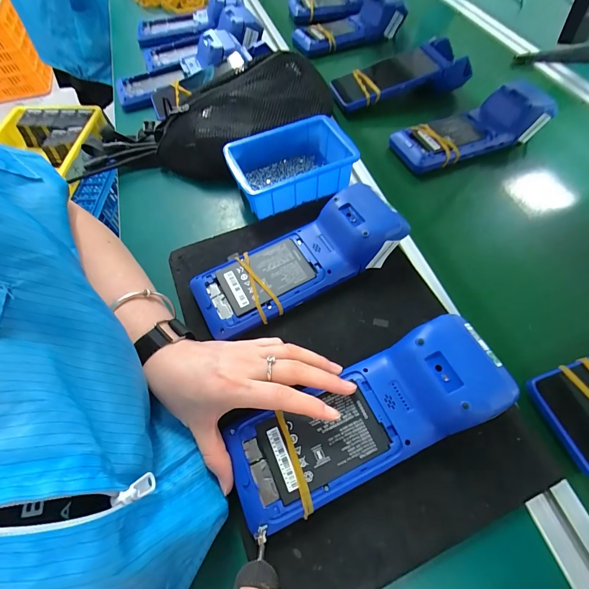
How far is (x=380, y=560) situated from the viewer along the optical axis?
222 mm

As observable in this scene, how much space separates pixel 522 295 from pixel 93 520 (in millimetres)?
1189

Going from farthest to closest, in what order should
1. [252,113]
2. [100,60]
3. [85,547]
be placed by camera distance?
[100,60] → [252,113] → [85,547]

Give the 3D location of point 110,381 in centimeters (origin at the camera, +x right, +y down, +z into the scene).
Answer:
(-11.3, 5.3, 19.0)

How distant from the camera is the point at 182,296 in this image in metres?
0.335

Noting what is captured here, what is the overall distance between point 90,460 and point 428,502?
0.771 ft

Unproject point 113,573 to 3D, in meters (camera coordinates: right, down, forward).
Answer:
(-0.083, 0.127, 0.141)

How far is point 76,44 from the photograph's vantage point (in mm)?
861

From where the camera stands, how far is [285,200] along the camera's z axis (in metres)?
0.376

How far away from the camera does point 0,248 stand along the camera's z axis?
162 millimetres

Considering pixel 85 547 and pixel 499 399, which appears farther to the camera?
pixel 499 399

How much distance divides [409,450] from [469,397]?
2.41 inches

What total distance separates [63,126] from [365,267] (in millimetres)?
1031

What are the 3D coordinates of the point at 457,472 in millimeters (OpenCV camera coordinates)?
(129, 141, 244)

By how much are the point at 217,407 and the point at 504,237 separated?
97.9 centimetres

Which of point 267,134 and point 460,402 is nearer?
point 460,402

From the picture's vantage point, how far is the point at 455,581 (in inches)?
8.67

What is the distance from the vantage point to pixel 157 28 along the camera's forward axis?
1.944 feet

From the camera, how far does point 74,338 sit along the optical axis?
18.3cm

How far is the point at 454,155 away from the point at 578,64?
42.9 centimetres

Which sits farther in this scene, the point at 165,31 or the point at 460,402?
the point at 165,31

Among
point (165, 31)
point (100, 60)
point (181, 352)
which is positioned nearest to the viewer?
point (181, 352)

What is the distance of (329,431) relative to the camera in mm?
244
